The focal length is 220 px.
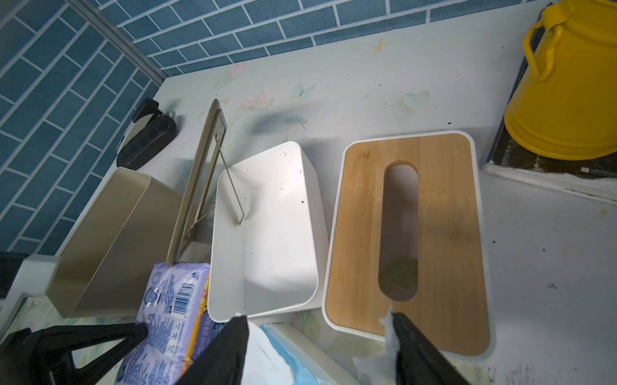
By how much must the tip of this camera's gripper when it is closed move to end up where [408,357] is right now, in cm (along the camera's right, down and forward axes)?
(3.3, 0.1, -2.0)

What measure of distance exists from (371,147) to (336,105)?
0.533 ft

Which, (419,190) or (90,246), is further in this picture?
(90,246)

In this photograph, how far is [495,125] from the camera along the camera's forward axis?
251 millimetres

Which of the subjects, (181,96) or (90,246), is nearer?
(90,246)

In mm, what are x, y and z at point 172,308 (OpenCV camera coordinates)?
(-157, 115, 243)

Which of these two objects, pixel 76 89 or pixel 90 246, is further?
pixel 76 89

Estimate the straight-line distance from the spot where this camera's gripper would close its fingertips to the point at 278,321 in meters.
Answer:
0.175

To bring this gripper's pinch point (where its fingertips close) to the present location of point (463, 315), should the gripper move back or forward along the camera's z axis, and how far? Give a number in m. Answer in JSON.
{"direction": "forward", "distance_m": 0.054}

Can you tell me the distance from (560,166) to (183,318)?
15.47 inches

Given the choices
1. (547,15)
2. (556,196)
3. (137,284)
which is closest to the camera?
(547,15)

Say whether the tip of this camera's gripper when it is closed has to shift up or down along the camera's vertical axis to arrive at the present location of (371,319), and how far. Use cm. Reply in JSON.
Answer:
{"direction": "down", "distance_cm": 3.6}

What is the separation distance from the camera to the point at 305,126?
36.9cm

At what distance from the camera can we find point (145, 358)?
235 mm

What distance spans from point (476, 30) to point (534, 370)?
391mm

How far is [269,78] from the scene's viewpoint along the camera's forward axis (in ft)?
1.539

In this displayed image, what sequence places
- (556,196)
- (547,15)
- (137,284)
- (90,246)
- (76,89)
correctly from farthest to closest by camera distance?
(76,89) → (90,246) → (137,284) → (556,196) → (547,15)

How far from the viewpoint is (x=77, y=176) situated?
589 millimetres

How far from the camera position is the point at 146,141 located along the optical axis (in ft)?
1.636

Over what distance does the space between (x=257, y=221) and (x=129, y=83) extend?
0.677 metres

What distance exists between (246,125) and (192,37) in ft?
1.068

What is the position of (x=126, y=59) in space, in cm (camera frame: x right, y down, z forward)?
(-54.1, -38.2, 63.2)

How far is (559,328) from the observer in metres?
0.169

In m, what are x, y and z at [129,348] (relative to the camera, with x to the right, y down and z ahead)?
(-0.192, 0.147, 0.228)

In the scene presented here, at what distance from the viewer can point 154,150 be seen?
0.511 meters

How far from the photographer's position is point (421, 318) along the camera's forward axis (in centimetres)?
15.7
